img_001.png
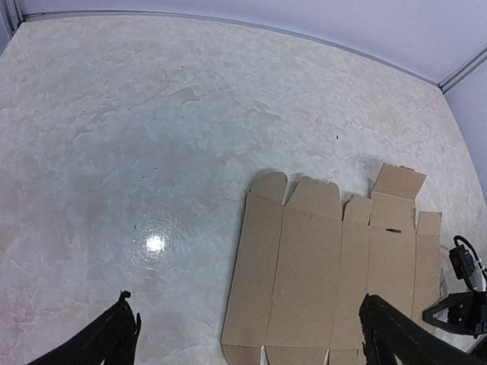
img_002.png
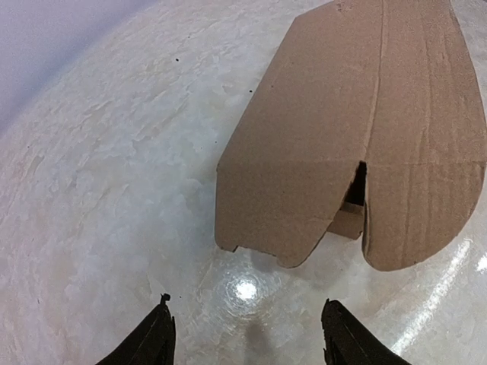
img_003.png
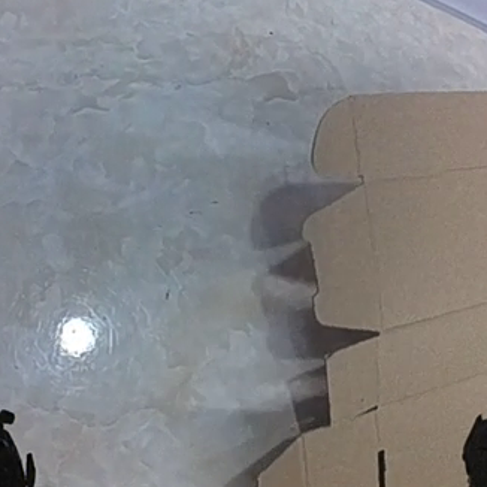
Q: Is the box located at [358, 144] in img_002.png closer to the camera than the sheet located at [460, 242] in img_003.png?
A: Yep
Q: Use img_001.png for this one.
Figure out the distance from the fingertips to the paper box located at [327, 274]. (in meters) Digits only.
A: 0.258
